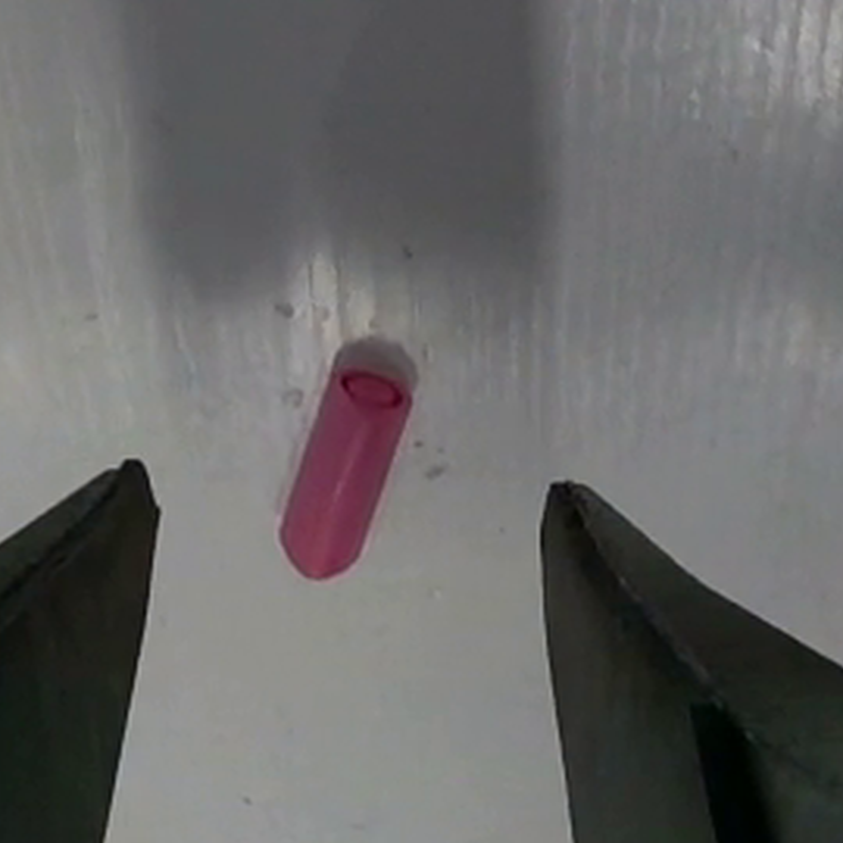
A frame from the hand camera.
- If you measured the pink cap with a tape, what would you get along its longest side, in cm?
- 3 centimetres
